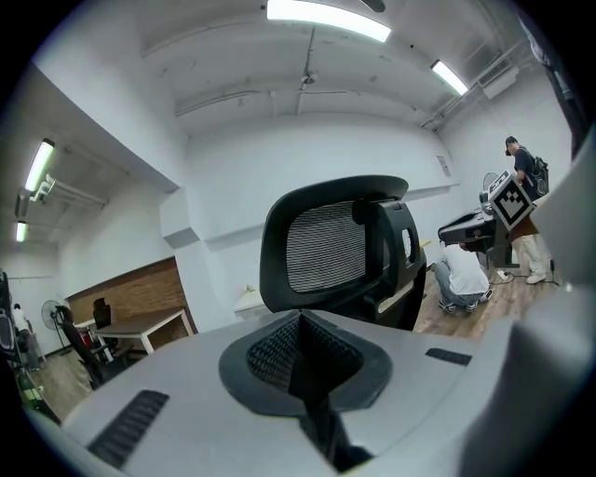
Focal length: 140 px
Who's farther from the camera here, the headrest @ x=325, y=244 or the spot at x=251, y=136? Answer: the spot at x=251, y=136
What depth does the camera see the spot at x=249, y=230 at? Answer: ~1.68 meters
Find the depth of the spot at x=209, y=318. Answer: ~1.36 meters
Can you tell if the spot at x=424, y=274 is more than 0.24 meters away from the camera? (Y/N) Answer: Y
Determine whether the spot at x=413, y=174 is positioned at a distance of less than 1.1 meters from the camera. (Y/N) Answer: N
How much distance separates the camera from the spot at x=245, y=205? Answer: ~1.57 meters
